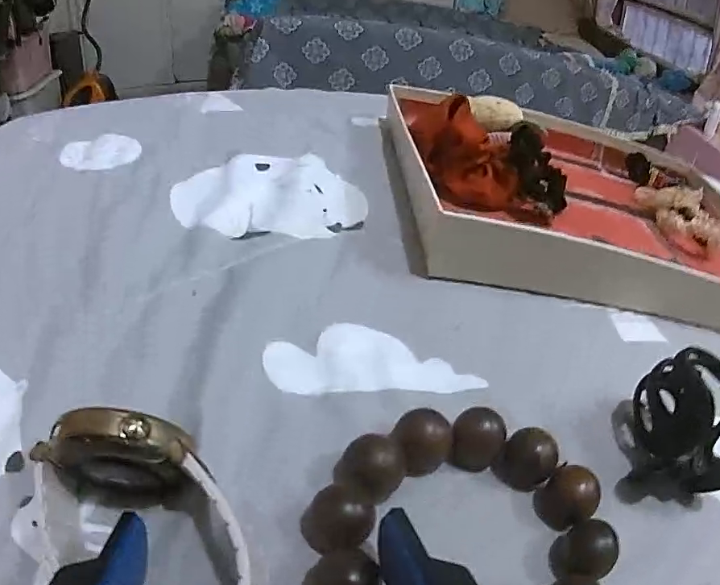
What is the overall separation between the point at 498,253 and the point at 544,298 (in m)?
0.04

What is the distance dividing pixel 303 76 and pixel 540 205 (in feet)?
4.21

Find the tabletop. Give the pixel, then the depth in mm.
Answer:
(114, 311), 187 mm

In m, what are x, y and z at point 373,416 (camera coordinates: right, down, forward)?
(0.005, 0.041, 0.165)

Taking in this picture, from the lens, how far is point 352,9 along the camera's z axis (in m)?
2.78

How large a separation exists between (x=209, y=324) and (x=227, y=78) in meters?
2.69

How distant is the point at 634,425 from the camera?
0.18m

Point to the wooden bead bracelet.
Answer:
(461, 520)

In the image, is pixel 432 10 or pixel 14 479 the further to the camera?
pixel 432 10

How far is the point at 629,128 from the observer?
1690 mm

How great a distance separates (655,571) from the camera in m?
0.13

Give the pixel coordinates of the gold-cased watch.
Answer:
(130,480)

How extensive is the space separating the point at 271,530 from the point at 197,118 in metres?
0.34

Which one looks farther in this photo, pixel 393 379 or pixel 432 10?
pixel 432 10

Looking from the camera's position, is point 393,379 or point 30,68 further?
point 30,68

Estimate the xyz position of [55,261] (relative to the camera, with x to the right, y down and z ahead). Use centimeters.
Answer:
(-14.4, -2.0, 20.8)

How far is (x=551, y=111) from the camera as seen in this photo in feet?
5.29

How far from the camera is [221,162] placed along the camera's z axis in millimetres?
304

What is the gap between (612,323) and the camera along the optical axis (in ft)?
0.77

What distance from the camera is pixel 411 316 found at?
0.693 ft
